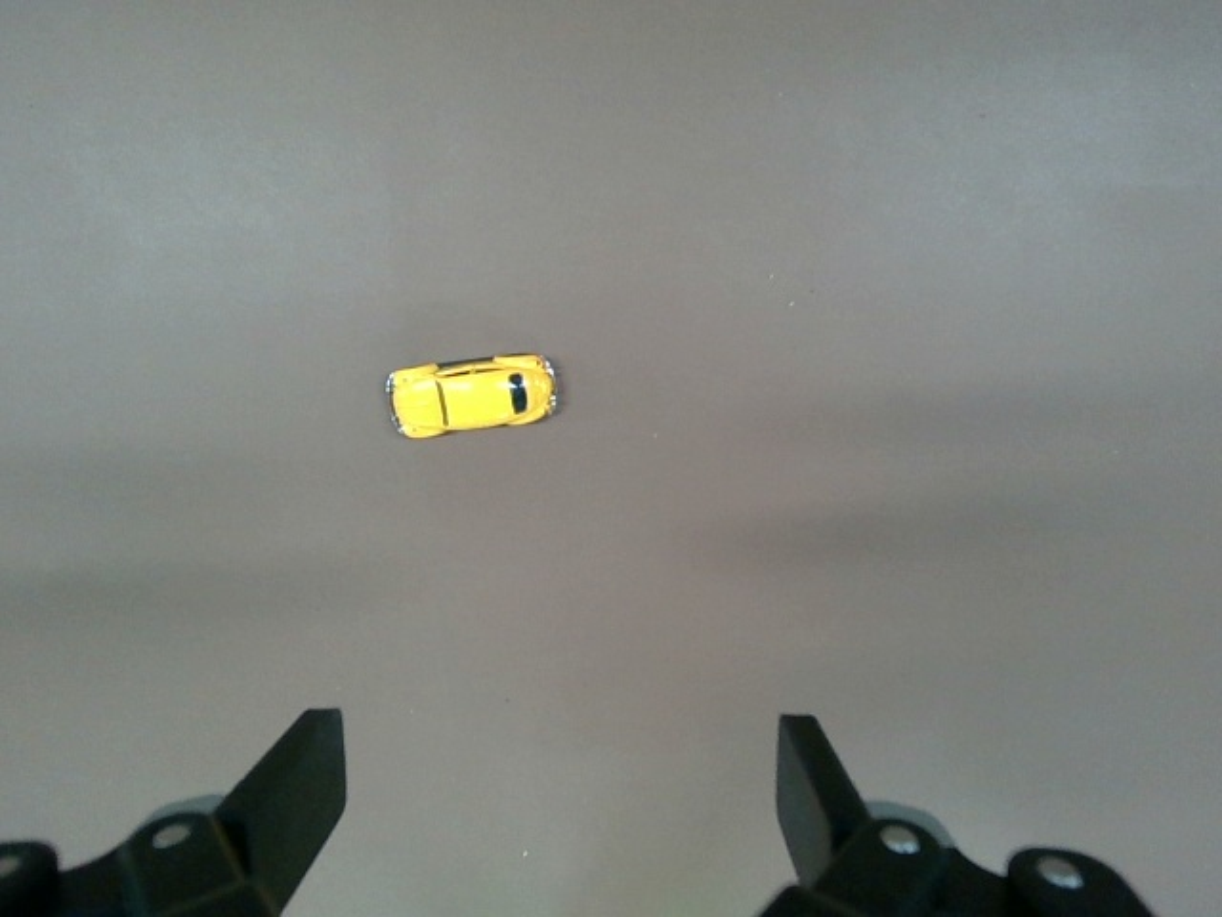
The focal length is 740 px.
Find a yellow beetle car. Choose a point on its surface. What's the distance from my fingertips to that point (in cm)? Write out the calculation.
Where the fingertips would meet: at (567, 730), depth ~ 16.4 cm
Yellow beetle car: at (485, 392), depth ~ 47.5 cm
Forward = object depth - fingertip depth = 47.5 - 16.4 = 31.1 cm
Right of the fingertips ~ -7.2 cm
Down from the fingertips ~ -10.4 cm
Straight-line distance = sqrt(forward**2 + right**2 + down**2) = sqrt(31.1**2 + (-7.2)**2 + (-10.4)**2) = 33.6 cm
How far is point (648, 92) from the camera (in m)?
0.463
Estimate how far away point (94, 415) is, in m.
0.507
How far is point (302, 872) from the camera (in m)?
0.130
